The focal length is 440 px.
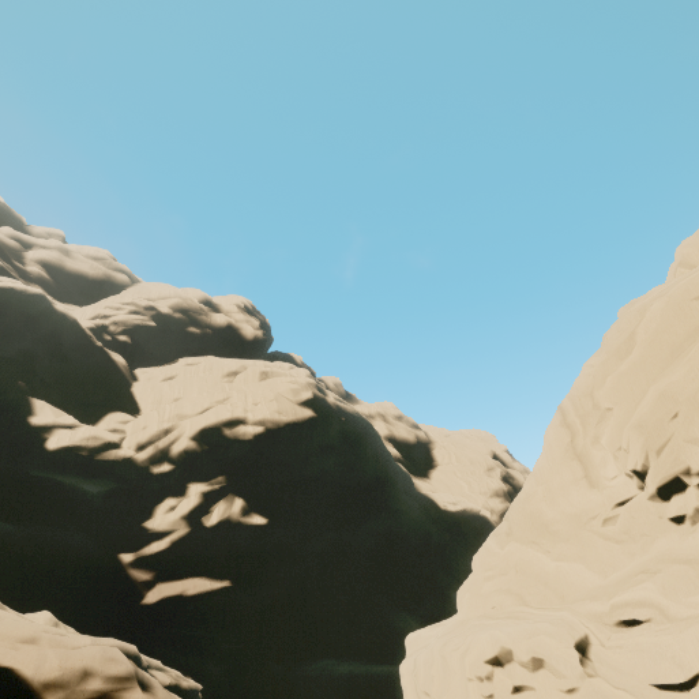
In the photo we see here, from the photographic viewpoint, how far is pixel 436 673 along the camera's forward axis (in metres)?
18.8

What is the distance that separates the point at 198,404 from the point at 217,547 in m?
15.1

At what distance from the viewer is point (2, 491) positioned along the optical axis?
33451 mm

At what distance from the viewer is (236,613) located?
121 feet

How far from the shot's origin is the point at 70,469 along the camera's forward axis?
121 feet

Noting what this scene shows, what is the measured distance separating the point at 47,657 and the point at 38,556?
98.0 feet

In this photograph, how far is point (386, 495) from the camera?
5427 centimetres

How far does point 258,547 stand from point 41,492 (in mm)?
19711

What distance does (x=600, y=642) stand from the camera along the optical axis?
15.5 metres

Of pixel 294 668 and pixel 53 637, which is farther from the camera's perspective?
pixel 294 668

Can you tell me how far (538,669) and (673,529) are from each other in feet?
24.7

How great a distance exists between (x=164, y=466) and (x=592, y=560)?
36036 mm

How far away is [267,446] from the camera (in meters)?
44.9

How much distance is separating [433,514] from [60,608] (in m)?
49.4

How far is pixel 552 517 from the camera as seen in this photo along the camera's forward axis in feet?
69.8

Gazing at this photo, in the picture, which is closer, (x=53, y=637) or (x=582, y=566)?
(x=53, y=637)

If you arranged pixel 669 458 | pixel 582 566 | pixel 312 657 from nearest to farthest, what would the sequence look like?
pixel 669 458 < pixel 582 566 < pixel 312 657

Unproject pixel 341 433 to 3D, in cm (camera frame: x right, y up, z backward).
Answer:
(-115, -1089, -5439)

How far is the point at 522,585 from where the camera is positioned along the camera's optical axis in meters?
19.4

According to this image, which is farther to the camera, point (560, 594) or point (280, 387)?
point (280, 387)

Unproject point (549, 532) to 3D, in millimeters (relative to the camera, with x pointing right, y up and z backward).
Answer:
(9596, -8887, -20943)

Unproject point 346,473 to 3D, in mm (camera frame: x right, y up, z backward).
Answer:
(-450, -15674, -53407)

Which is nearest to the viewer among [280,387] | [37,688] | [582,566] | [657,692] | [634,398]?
[37,688]
